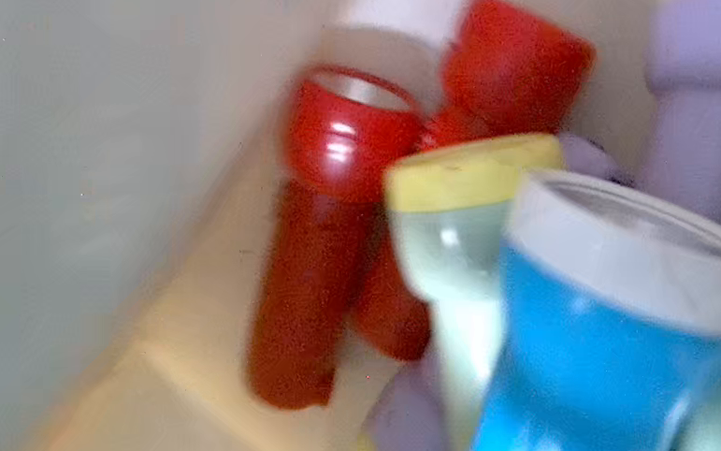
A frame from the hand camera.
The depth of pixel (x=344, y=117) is 19.2 centimetres.
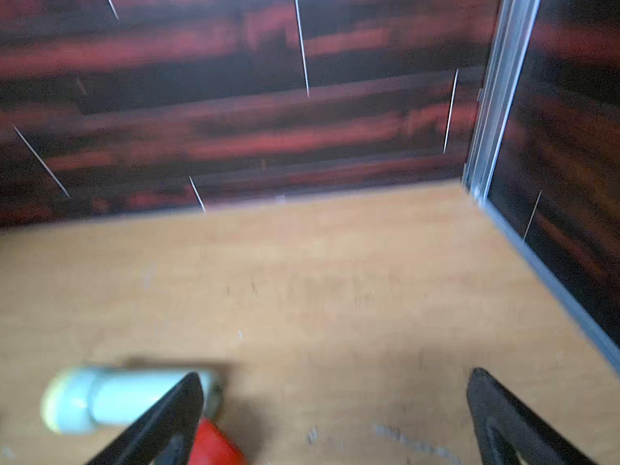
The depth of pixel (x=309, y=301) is 31.2 centimetres.
